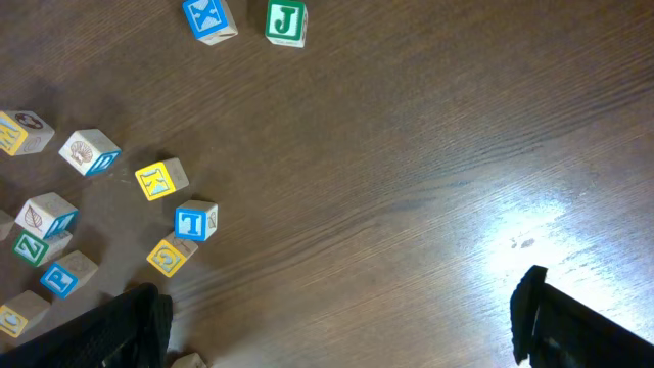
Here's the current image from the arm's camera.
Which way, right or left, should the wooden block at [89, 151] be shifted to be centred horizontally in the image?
Right
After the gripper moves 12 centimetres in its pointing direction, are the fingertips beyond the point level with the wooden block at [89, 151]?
No
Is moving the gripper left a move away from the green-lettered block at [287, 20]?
No
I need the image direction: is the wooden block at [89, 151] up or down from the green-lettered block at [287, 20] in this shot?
Down
